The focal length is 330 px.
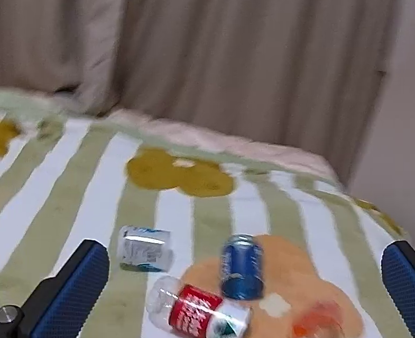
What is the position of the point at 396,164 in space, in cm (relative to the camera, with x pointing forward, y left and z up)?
(89.9, -59.7, 0.9)

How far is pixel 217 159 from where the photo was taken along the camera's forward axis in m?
0.890

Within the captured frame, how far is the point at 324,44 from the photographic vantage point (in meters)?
1.061

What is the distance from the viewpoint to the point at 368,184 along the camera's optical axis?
104.2cm

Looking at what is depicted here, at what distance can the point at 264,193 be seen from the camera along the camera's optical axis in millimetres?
675

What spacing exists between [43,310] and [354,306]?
0.492 meters

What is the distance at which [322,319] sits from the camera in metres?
0.369

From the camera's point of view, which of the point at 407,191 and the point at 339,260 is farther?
the point at 407,191

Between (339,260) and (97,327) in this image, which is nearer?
(97,327)

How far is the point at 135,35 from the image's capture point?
105.0cm

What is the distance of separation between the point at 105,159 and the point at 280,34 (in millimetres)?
744

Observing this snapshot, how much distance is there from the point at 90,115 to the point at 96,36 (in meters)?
0.227

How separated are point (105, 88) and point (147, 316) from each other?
0.673 m

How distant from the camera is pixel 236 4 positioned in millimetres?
1002

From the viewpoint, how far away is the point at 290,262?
517mm

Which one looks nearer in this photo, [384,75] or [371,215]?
[371,215]

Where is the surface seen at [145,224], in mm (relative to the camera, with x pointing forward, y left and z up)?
(556, 109, -97)
